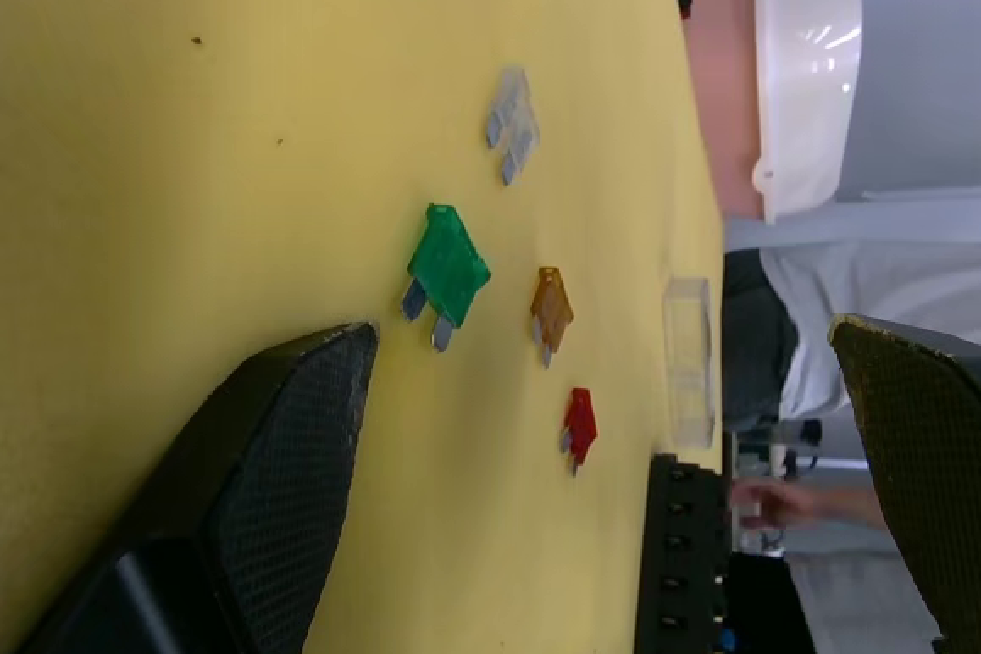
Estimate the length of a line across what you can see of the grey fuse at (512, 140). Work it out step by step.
Real size ≈ 2.6 cm
Opposite edges: (512, 66), (512, 182)
Apparent size = 182 − 66 = 116 px
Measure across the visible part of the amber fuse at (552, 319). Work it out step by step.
Real size ≈ 2.3 cm
Opposite edges: (552, 266), (552, 354)
Apparent size = 354 − 266 = 88 px
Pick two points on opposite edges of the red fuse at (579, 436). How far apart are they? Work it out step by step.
Real size ≈ 2.2 cm
Opposite edges: (579, 387), (579, 466)
Apparent size = 466 − 387 = 79 px
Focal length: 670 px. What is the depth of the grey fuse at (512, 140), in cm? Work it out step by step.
Distance from the camera = focal length × real size ÷ apparent size = 670 × 2.6 ÷ 116 = 15.0 cm
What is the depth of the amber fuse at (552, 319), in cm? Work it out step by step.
Distance from the camera = focal length × real size ÷ apparent size = 670 × 2.3 ÷ 88 = 17.5 cm
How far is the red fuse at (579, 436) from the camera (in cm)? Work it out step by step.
Distance from the camera = focal length × real size ÷ apparent size = 670 × 2.2 ÷ 79 = 18.7 cm
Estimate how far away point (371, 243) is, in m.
0.098
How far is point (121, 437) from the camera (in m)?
0.059
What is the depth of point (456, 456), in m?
0.119
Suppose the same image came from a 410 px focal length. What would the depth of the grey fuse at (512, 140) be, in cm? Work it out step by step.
Distance from the camera = focal length × real size ÷ apparent size = 410 × 2.6 ÷ 116 = 9.2 cm
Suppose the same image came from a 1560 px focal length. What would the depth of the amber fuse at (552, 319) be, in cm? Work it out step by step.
Distance from the camera = focal length × real size ÷ apparent size = 1560 × 2.3 ÷ 88 = 40.8 cm
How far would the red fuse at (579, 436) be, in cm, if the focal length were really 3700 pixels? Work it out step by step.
Distance from the camera = focal length × real size ÷ apparent size = 3700 × 2.2 ÷ 79 = 103.0 cm
